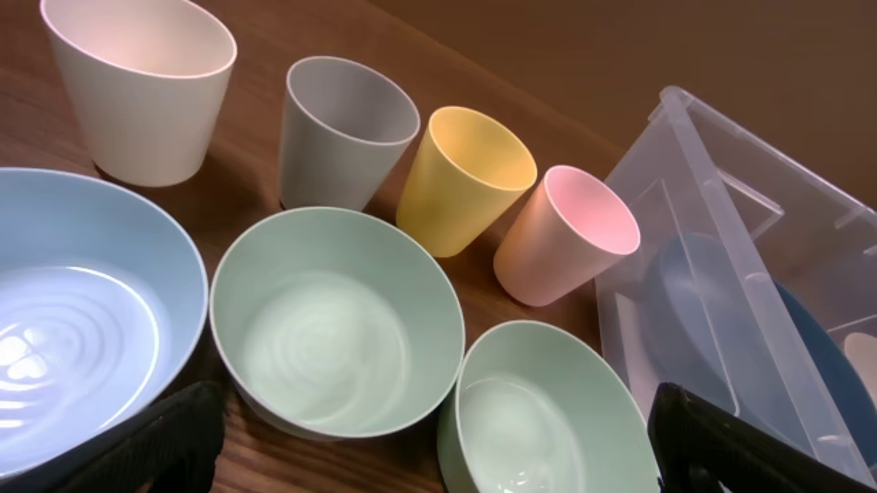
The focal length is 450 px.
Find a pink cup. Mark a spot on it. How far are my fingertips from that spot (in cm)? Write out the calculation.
Where the fingertips would meet: pixel (435, 405), depth ≈ 9.5 cm
Pink cup: pixel (573, 233), depth ≈ 26.2 cm
Forward = object depth - fingertip depth = 26.2 - 9.5 = 16.7 cm
Right of the fingertips ≈ 7.9 cm
Down from the fingertips ≈ -4.2 cm
Straight-line distance = √(forward² + right² + down²) = √(16.7² + 7.9² + (-4.2)²) = 18.9 cm
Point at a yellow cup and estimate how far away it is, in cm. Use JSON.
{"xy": [498, 173], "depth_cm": 31.0}
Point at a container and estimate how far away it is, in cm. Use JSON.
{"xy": [759, 199], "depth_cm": 43.2}
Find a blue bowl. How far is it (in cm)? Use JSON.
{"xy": [102, 266], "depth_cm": 20.5}
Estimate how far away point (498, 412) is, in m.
0.256
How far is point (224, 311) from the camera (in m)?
0.198
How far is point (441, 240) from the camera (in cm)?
29.8
